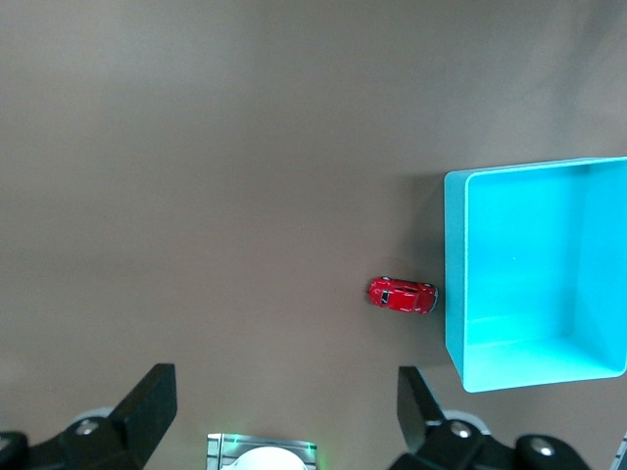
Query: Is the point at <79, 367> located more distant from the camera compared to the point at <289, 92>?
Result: yes
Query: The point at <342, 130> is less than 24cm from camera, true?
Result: no
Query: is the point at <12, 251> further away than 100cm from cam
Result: no
